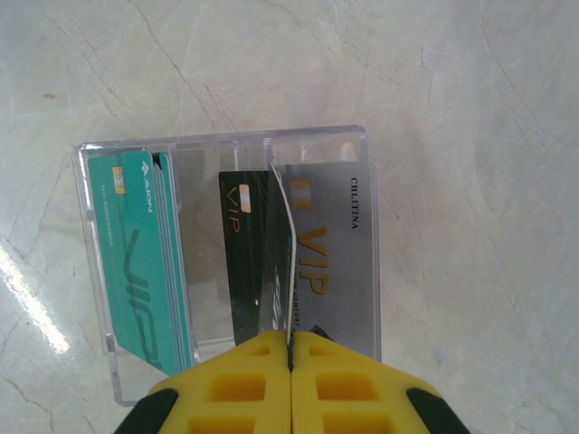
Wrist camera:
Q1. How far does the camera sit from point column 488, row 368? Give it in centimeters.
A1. Approximately 22.6 centimeters

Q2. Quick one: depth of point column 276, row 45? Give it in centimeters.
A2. Approximately 17.3 centimeters

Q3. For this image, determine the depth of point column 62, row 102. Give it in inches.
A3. Approximately 6.3 inches

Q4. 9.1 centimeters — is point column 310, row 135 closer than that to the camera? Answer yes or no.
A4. No

